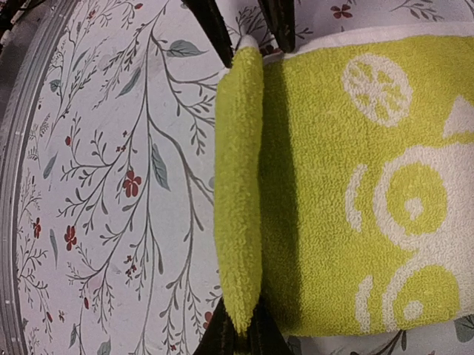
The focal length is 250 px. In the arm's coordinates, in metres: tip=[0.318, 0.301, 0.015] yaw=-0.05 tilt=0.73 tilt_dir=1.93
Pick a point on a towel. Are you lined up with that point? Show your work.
Towel: at (344, 186)
Spot straight below the gripper: (248, 299)
Gap right in the picture ~ 0.043 m
Gap up in the picture ~ 0.044 m
Picture right, in the arm's axes = (cos(yaw), sin(yaw)) = (cos(-0.05), sin(-0.05)) = (0.999, -0.050)
Picture up, in the arm's axes = (-sin(yaw), cos(yaw)) = (0.050, 0.999)
Move = gap right * picture right + gap up * picture up = 0.043 * (0.999, -0.050) + 0.044 * (0.050, 0.999) = (0.045, 0.042) m
New position = tip + move = (0.318, 0.301) + (0.045, 0.042) = (0.363, 0.343) m
Distance to move = sqrt(0.045**2 + 0.042**2) = 0.062 m
Lined up (within 0.02 m)? 0.062 >= 0.02, so no
